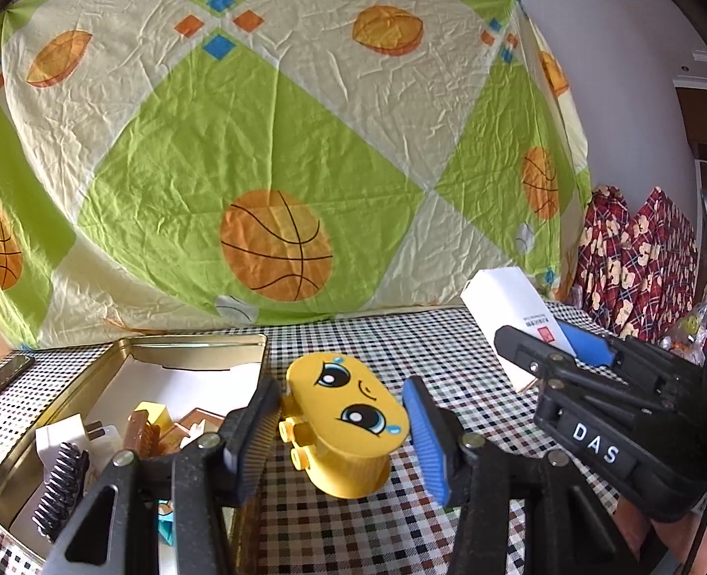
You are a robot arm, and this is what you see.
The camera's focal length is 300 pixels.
- distance from camera to the tin at (191, 346)?
- 0.301 m.
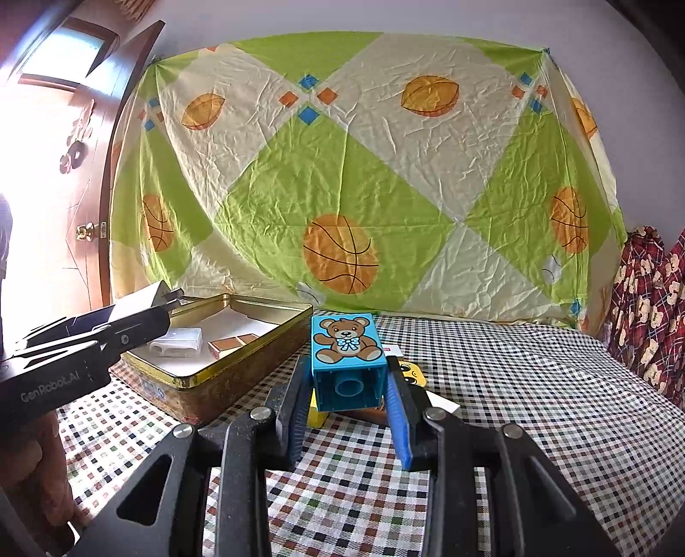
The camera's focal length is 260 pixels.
- distance from camera to the tin at (206, 386)?
- 0.195 m.
